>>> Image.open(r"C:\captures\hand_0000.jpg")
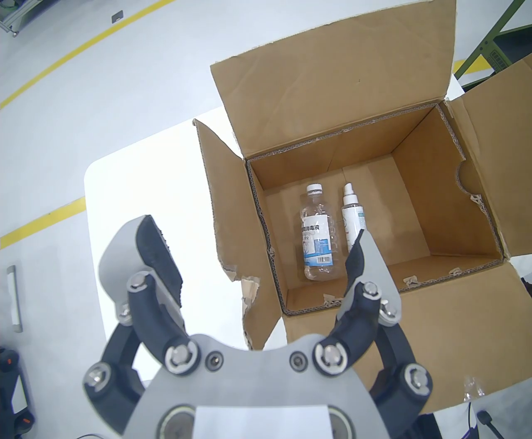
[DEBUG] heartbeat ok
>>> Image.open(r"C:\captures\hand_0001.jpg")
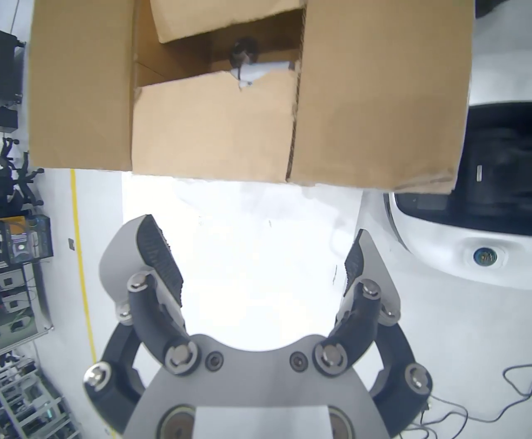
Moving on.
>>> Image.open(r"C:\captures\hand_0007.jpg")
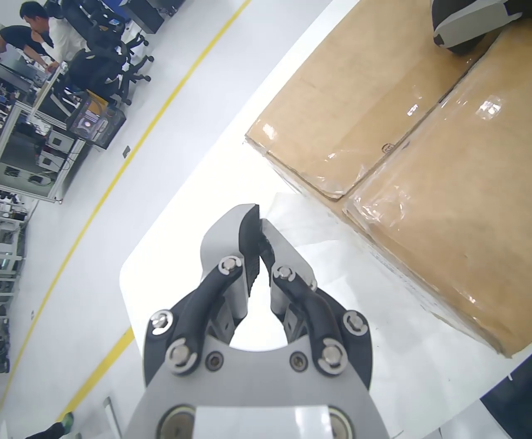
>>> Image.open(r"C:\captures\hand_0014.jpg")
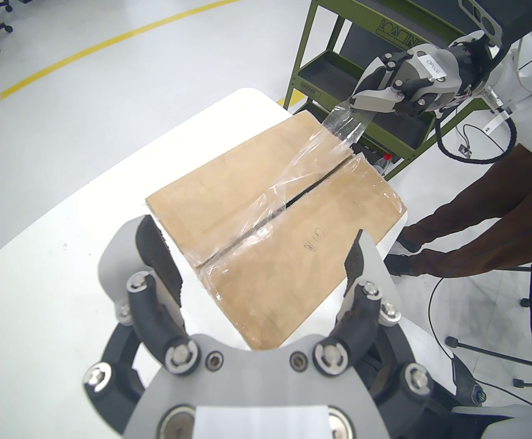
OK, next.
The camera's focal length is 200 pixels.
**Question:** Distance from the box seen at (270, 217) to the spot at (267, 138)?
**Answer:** 13.6 cm

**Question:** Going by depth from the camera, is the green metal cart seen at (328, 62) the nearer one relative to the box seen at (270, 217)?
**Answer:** nope

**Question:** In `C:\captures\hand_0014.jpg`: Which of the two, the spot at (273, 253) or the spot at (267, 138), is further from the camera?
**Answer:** the spot at (267, 138)

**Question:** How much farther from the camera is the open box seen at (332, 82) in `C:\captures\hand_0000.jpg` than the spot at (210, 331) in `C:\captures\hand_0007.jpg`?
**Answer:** 17.3 cm

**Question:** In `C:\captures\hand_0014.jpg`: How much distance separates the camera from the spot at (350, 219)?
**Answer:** 28.5 cm

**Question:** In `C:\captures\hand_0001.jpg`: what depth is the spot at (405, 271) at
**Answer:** 79.7 cm

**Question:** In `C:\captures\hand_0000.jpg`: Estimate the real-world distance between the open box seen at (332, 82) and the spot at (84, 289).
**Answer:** 162.7 cm

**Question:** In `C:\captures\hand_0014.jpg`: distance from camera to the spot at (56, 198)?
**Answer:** 99.9 cm

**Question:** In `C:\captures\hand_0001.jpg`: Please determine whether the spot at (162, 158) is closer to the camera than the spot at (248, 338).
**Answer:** yep

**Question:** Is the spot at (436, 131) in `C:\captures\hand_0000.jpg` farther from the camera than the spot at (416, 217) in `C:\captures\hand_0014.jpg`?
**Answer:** nope

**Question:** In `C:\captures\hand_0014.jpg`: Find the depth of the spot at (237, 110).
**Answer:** 54.7 cm

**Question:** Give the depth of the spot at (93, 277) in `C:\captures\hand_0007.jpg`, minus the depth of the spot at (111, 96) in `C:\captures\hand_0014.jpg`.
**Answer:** 45.9 cm

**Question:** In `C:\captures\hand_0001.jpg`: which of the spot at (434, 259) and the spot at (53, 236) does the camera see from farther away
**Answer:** the spot at (53, 236)

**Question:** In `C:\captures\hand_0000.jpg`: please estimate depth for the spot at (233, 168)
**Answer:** 24.7 cm

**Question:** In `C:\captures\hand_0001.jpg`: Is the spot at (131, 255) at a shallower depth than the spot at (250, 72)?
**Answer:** yep

